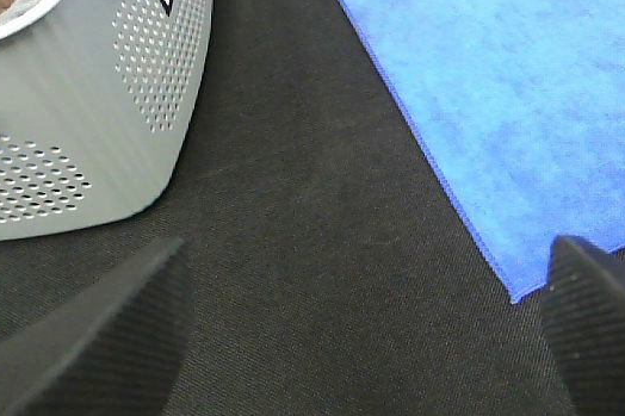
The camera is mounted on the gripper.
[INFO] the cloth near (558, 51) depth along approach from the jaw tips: 40.2 cm
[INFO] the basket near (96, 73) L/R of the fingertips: left
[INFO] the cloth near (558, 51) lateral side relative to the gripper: right
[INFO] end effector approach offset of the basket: 25.1 cm
